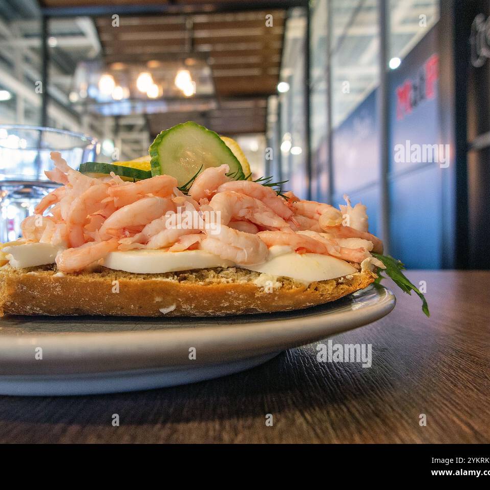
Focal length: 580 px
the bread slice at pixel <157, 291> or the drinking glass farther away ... The drinking glass.
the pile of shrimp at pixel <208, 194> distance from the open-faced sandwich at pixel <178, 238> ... 1.2 inches.
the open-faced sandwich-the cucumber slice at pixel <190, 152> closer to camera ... The open-faced sandwich.
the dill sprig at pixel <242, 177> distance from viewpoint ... 10.9 inches.
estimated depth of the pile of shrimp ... 9.6 inches.
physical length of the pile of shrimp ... 5.5 inches.
